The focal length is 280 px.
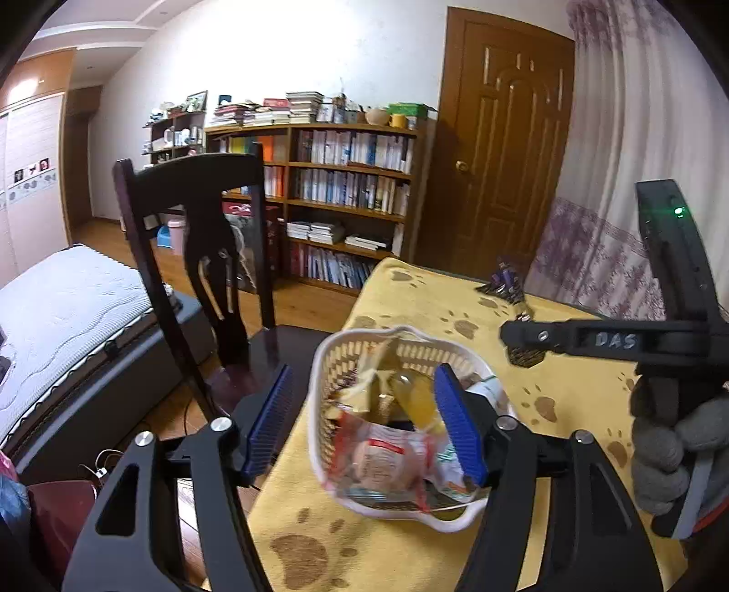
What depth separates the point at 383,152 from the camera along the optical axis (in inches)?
57.51

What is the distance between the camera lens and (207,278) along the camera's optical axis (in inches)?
22.48

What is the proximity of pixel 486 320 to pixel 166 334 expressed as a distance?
0.610m

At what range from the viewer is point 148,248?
385mm

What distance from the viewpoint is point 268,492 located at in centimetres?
16.5

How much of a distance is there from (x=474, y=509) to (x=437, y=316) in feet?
1.016

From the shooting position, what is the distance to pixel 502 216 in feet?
5.093

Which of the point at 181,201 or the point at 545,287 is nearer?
the point at 181,201

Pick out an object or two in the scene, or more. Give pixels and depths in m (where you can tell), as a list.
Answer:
- bed [59,309]
- red-and-white snack packet [382,460]: 0.130 m
- bookshelf [346,191]: 1.638 m
- white woven basket [319,396]: 0.178 m
- dark wooden chair [205,218]: 0.523 m

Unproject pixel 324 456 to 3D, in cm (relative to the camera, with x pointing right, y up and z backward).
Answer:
(-2.1, -9.0, -14.1)

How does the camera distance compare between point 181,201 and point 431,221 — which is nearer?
point 181,201

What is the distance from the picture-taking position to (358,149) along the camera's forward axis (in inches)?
58.72

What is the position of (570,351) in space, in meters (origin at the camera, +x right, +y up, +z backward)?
(0.107, -0.028, -0.113)

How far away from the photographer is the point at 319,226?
1748 mm

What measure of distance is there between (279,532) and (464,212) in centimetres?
179.1

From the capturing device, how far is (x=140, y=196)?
1.136 ft

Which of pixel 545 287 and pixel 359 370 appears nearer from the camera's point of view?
pixel 359 370

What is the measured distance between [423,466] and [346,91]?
1959 millimetres
